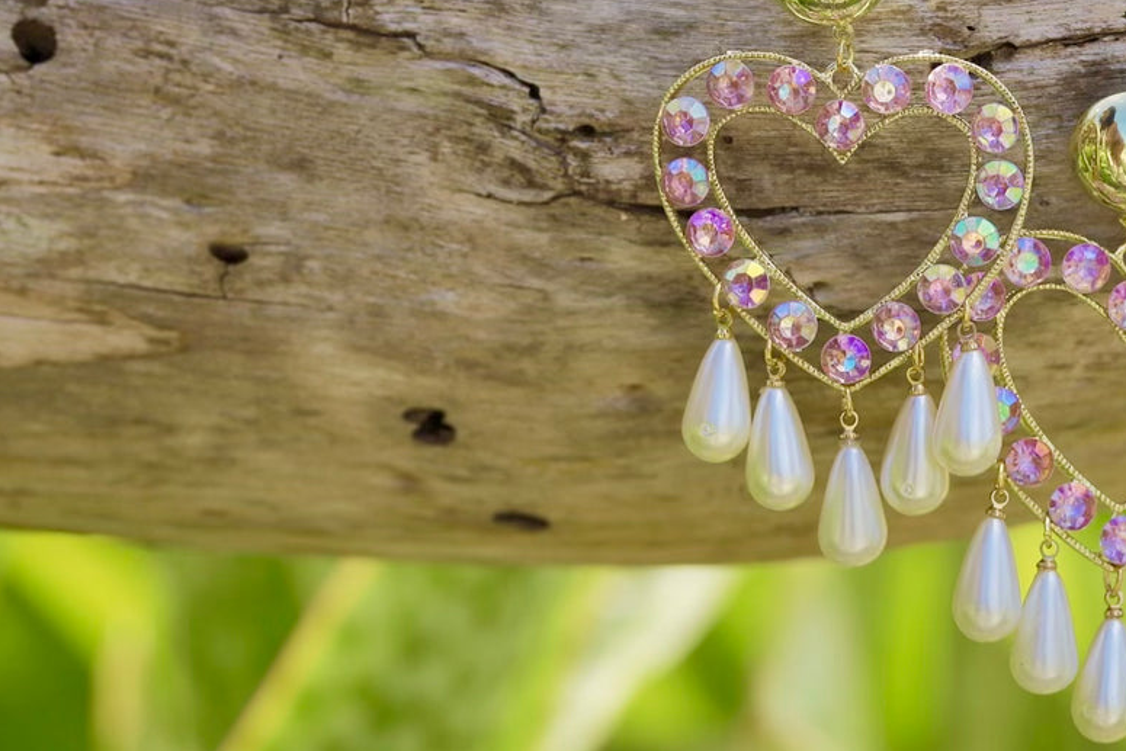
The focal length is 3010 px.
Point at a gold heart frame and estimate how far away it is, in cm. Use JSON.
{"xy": [843, 132], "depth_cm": 32.9}
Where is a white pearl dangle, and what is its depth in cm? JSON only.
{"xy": [852, 504], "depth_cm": 33.9}
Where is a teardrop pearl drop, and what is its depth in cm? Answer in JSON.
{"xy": [1045, 636], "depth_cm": 34.6}
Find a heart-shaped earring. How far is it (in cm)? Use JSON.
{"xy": [780, 305], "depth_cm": 33.5}
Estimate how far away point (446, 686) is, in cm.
42.0
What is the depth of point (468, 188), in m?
0.337
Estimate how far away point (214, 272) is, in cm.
33.8
